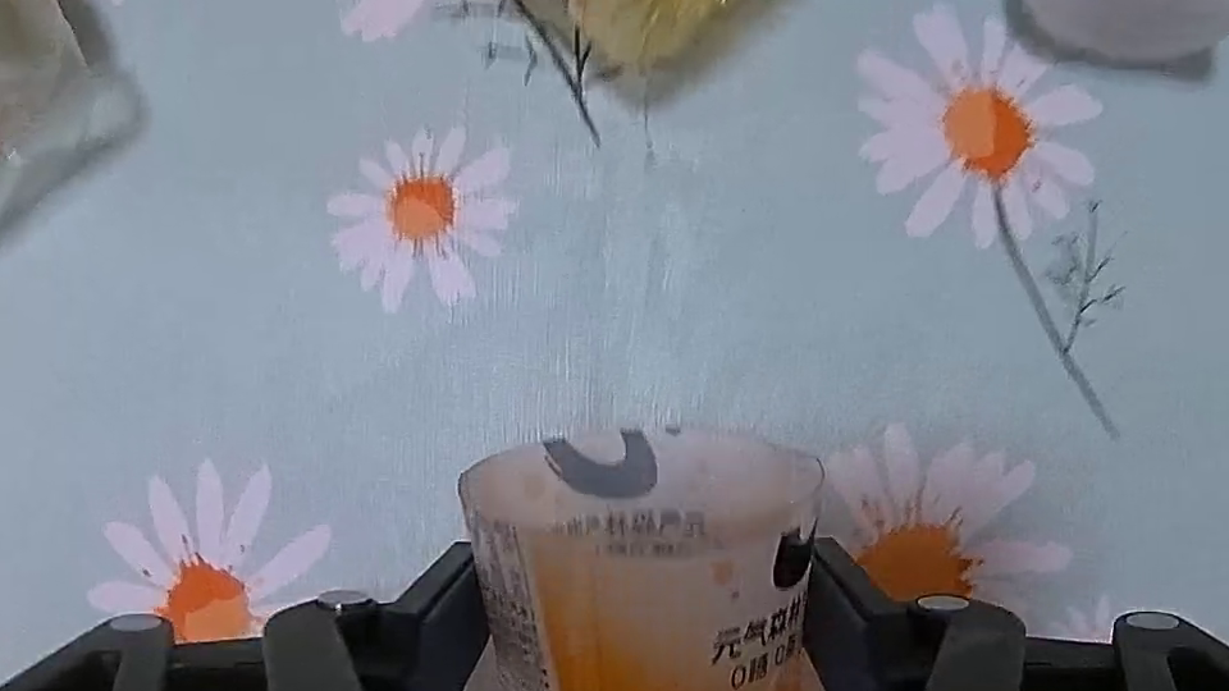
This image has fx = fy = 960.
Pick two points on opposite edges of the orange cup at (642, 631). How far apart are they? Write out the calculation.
True span ≈ 4.4 cm
Edges: (490, 631), (800, 631)
Apparent span = 800 − 490 = 310 px
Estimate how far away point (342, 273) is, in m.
0.20
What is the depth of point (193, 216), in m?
0.20
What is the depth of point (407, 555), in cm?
18.9
